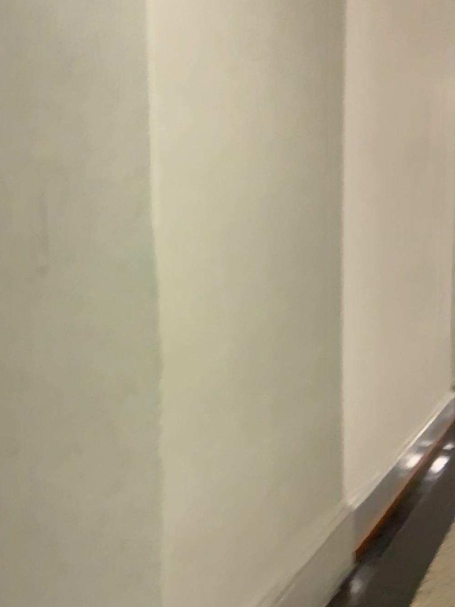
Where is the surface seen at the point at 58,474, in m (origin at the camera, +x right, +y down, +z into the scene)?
(-0.46, 0.47, 1.98)

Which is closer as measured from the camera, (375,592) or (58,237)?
(58,237)

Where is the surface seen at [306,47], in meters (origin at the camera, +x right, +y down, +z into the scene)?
(0.28, -0.92, 2.64)

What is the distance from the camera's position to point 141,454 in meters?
1.84

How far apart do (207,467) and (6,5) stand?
134 cm

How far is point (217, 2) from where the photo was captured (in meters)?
1.90

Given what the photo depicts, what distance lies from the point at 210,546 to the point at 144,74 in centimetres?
130

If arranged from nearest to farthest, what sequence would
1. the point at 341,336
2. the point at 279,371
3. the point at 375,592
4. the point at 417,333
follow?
the point at 279,371 → the point at 375,592 → the point at 341,336 → the point at 417,333

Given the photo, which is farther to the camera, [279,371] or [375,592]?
[375,592]

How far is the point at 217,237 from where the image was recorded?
1962 mm

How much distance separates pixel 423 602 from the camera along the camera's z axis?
2910 mm

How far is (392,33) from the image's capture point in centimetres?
340

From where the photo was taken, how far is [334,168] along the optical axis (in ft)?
9.49

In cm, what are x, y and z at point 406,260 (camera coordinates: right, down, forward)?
(108, -26, 449)

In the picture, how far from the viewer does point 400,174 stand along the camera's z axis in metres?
3.99

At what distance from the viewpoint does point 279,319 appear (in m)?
2.33

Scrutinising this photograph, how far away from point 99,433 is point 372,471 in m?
2.14

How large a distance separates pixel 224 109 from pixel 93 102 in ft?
1.17

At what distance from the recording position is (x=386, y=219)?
136 inches

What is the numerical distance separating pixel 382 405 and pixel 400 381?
25.5 inches

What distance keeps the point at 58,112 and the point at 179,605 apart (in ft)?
4.32

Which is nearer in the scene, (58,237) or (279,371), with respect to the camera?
(58,237)

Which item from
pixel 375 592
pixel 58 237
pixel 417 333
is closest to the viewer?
pixel 58 237
